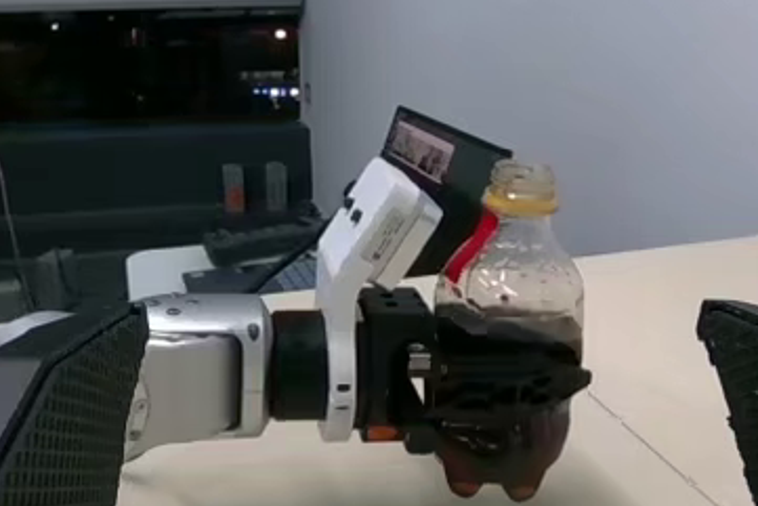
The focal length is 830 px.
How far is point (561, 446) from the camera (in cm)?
36.9
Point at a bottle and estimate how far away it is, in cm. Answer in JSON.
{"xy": [513, 290], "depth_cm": 34.6}
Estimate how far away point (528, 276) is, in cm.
34.9
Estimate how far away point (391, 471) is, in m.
0.416
